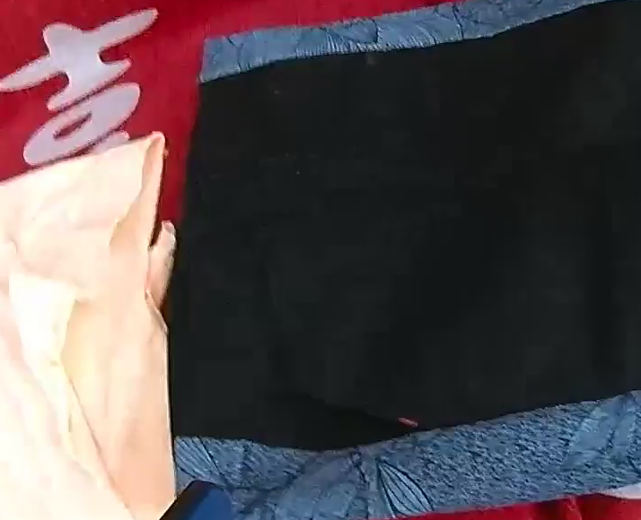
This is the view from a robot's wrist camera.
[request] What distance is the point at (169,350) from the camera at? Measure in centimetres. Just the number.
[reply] 33
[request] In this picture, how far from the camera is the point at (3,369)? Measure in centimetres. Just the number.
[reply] 37
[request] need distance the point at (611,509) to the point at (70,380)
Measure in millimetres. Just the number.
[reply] 363
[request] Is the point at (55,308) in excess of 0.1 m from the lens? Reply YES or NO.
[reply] YES
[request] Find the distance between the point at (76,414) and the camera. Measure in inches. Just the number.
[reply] 14
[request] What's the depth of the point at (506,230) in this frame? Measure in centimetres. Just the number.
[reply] 30
